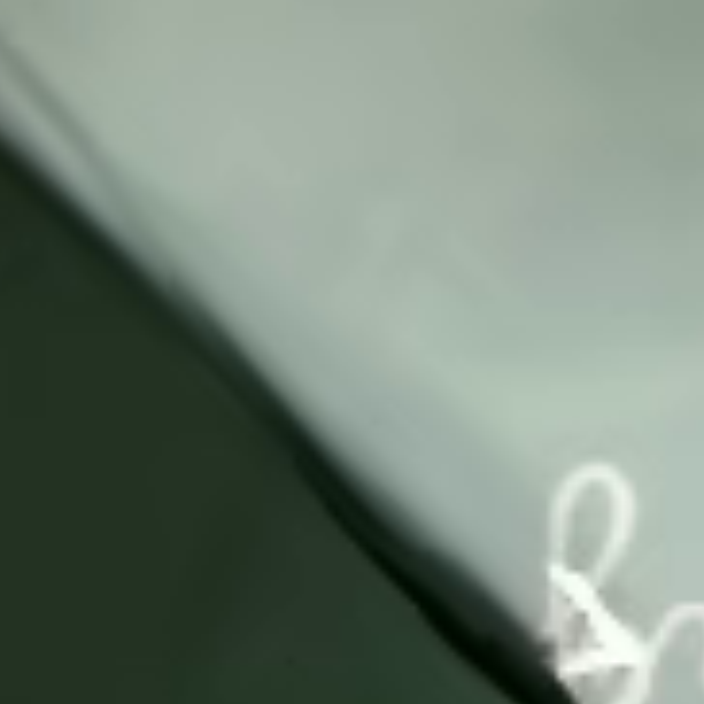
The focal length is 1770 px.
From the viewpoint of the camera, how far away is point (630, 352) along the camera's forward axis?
215mm

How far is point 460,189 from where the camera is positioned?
0.209 m

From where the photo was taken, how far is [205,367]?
240 mm

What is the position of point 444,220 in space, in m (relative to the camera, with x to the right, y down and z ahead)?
(0.011, -0.016, 0.212)

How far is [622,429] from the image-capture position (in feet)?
0.730

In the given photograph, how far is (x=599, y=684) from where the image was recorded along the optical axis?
25.4 cm

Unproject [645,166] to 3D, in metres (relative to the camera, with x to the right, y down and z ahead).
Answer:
(0.033, -0.021, 0.198)

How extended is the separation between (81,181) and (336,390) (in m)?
0.042

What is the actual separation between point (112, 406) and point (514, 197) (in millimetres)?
72

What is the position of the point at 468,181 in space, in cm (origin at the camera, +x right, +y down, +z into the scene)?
(1.4, -2.0, 20.8)

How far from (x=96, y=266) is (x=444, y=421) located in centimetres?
5.0

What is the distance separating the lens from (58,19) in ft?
0.702

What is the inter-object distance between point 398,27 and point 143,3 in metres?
0.031

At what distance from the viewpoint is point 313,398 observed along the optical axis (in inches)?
9.33

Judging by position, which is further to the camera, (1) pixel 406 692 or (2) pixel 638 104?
(1) pixel 406 692

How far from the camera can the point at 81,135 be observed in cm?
22.3

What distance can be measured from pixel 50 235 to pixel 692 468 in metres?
0.088

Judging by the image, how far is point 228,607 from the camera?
26.8 centimetres

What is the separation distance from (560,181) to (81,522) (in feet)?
0.332
